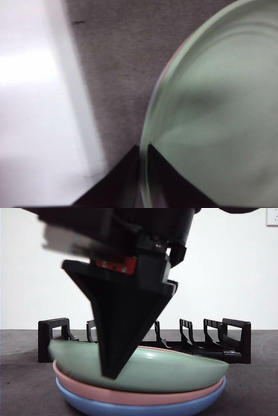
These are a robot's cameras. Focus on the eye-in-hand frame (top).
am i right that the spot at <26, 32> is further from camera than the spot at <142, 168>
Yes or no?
yes
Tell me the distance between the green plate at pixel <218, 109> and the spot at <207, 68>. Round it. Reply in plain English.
It's about 4 cm.
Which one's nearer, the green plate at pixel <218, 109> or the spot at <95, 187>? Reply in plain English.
Going with the spot at <95, 187>.
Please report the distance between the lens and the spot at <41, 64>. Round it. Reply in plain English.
It's about 17 cm away.
